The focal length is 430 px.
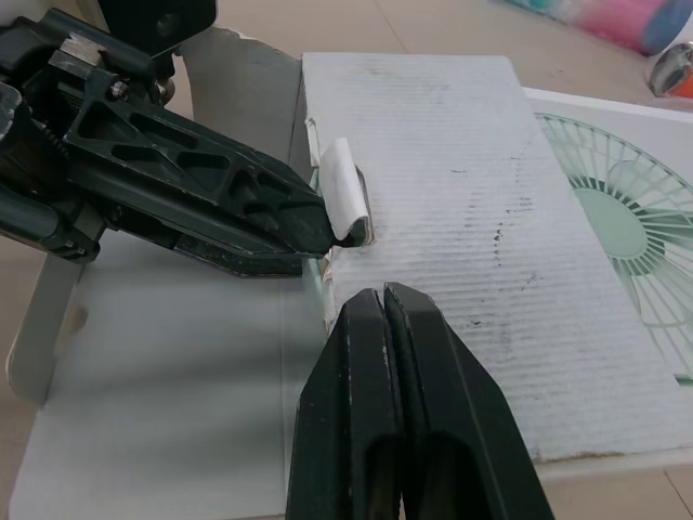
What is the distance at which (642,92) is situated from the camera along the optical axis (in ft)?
1.356

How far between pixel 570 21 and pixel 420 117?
0.459 meters

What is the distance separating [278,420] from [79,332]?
80mm

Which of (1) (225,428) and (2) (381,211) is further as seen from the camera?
(1) (225,428)

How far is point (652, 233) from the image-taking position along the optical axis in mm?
135

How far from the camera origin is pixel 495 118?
0.475ft

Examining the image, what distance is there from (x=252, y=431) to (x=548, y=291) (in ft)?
0.348

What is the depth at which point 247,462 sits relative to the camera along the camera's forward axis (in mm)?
141

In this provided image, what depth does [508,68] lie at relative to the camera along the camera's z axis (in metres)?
0.161

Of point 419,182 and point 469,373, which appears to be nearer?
point 469,373

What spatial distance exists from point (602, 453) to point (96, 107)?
0.450 feet

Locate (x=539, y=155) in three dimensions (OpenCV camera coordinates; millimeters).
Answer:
(63, -37, 138)

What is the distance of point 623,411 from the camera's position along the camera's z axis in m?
0.095

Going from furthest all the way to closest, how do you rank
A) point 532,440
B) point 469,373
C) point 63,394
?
point 63,394 → point 532,440 → point 469,373

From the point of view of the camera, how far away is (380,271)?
10.8cm

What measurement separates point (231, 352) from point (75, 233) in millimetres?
73

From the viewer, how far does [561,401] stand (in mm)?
95

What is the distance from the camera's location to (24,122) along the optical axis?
0.088 m

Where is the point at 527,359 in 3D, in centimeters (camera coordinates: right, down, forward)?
(4.3, 2.2, 10.0)

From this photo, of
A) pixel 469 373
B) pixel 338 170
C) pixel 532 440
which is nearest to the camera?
pixel 469 373

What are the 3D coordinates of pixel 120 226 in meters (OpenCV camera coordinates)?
(-0.065, -0.012, 0.120)

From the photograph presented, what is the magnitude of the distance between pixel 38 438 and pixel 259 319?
0.264 ft
